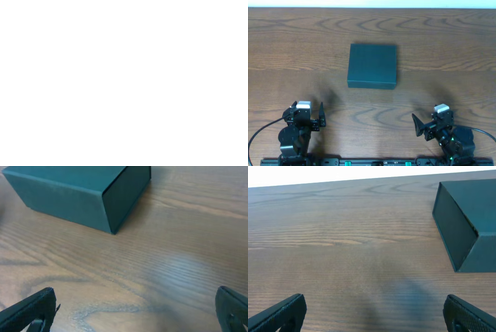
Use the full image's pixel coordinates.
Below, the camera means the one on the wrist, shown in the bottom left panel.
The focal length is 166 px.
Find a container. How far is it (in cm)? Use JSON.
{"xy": [73, 183], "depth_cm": 23.2}
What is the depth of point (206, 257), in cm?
23.8
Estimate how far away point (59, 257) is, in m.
0.26
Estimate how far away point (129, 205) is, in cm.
29.7
